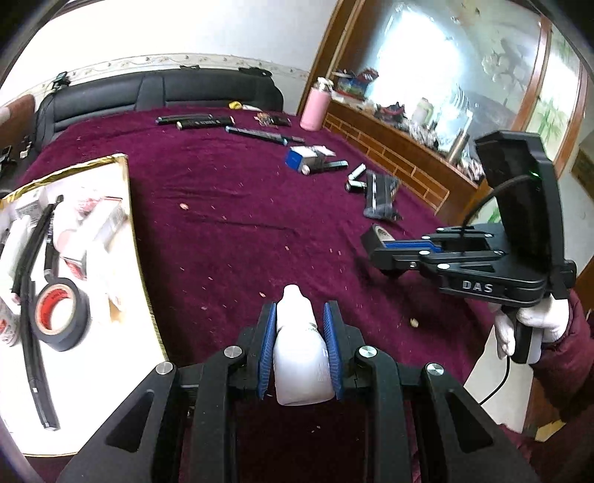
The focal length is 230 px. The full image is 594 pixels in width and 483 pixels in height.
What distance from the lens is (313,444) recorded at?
0.114 metres

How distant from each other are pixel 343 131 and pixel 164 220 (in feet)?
4.325

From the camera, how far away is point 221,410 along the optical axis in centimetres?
5.1

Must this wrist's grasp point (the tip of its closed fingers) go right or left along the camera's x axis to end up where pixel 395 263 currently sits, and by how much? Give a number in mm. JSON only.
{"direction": "right", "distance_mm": 79}

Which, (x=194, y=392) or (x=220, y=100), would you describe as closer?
(x=194, y=392)

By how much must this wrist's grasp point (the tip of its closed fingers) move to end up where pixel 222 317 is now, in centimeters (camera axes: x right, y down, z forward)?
(-5.9, 1.7, 3.7)

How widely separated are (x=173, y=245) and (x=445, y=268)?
23.3cm

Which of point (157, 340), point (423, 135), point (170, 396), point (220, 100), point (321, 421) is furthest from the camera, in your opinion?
point (220, 100)

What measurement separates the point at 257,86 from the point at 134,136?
134.0 cm

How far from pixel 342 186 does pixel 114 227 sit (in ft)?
1.227

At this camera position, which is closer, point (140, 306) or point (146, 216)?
point (140, 306)

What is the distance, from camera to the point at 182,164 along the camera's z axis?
0.311m

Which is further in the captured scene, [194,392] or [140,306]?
[140,306]

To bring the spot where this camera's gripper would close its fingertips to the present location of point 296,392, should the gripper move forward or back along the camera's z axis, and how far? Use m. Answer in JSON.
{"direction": "back", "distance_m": 0.048}

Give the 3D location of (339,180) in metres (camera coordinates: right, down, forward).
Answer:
(0.081, -0.139, 0.426)

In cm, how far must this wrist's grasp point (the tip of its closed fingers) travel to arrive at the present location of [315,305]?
7.6

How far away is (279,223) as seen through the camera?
273mm

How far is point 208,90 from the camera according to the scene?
113.0 cm

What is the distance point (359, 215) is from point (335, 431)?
30.0 cm

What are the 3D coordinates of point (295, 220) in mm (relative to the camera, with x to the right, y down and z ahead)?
(-3, -40, 289)

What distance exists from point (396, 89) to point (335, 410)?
1.517 metres

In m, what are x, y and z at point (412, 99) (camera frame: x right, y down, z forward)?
(0.658, -0.871, 0.970)

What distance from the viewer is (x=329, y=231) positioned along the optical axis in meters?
0.294

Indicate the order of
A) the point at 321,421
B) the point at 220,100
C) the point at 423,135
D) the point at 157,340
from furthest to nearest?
the point at 220,100 → the point at 423,135 → the point at 321,421 → the point at 157,340

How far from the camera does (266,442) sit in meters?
0.108

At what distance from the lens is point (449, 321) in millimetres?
235

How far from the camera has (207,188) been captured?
0.285 m
